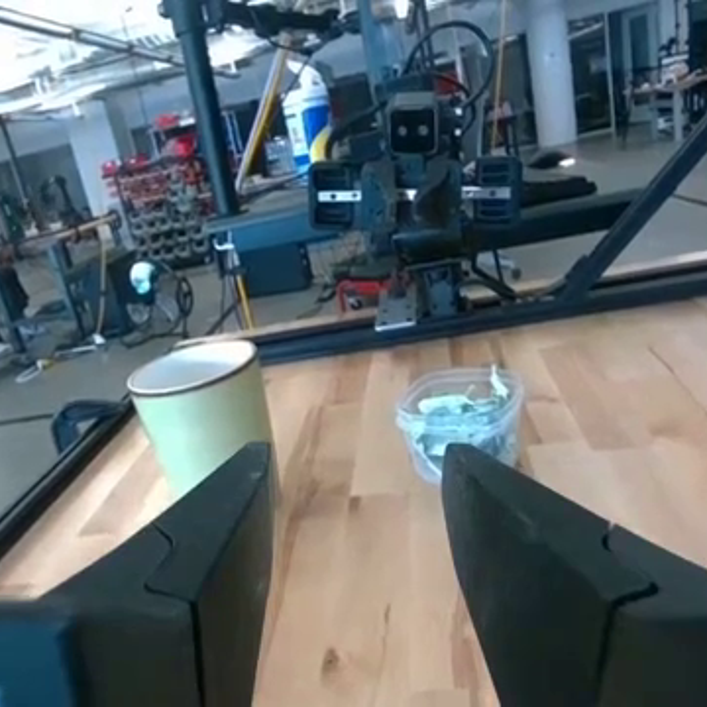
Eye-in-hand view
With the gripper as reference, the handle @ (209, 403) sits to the left.
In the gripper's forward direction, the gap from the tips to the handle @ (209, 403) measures 266 millimetres.
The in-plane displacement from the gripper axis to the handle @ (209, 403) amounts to 69 millimetres to the left and 105 millimetres down.
